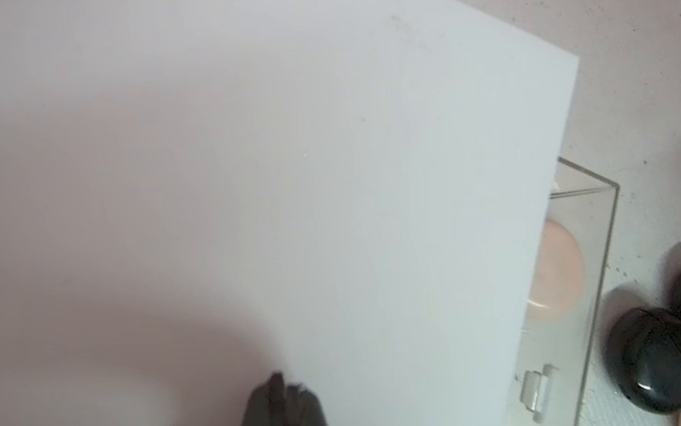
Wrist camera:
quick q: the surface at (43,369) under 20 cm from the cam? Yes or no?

yes

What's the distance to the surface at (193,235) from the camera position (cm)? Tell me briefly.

Seen from the camera, the surface at (193,235) lies at a depth of 9.7 cm.

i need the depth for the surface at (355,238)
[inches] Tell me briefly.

The surface at (355,238) appears at a camera distance of 4.2 in.

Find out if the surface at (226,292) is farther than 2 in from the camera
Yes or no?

yes

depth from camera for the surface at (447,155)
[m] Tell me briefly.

Measured from the camera, the surface at (447,155) is 0.113 m away.

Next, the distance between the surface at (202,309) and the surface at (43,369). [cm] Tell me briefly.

Measured point to point, the surface at (202,309) and the surface at (43,369) are 2.9 cm apart.

